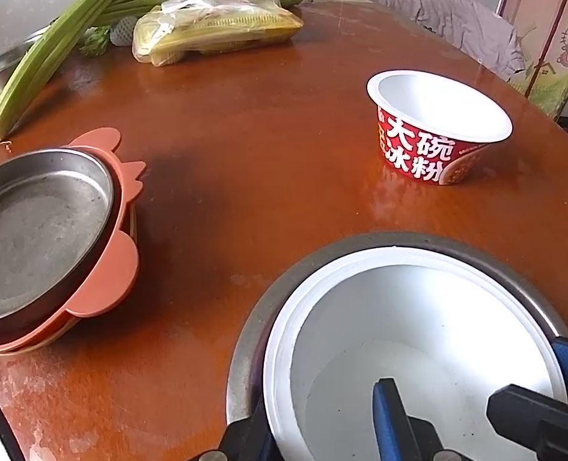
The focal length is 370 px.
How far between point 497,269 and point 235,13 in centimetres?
43.8

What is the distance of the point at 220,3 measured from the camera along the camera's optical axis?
0.436m

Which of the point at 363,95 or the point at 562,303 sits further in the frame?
the point at 363,95

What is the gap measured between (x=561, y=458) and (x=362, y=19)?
2.280 ft

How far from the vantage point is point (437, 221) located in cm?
22.9

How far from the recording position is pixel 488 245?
21.5cm

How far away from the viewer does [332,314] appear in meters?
0.129

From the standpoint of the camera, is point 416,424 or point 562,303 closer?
point 416,424

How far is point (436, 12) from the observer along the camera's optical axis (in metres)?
1.090

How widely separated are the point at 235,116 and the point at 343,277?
23.7 centimetres

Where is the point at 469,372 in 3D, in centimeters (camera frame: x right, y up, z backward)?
(7.8, -5.8, -13.3)

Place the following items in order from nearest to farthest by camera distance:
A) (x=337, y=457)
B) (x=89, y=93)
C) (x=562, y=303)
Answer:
(x=337, y=457) → (x=562, y=303) → (x=89, y=93)

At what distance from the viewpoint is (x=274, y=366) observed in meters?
0.100

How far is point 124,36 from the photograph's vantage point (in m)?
0.486

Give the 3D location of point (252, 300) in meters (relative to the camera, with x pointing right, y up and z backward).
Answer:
(-0.017, -0.036, -0.189)

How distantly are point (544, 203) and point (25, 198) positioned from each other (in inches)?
15.58

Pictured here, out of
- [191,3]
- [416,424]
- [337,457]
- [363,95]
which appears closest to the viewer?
[416,424]

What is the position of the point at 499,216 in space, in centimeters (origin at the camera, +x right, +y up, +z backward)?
(15.4, 1.6, -23.5)

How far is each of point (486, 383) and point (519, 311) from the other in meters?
0.033

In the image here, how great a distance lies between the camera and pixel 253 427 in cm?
8.8

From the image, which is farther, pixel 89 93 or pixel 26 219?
pixel 89 93

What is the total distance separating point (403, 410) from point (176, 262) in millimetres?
155

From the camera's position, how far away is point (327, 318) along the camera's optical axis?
12.8 centimetres
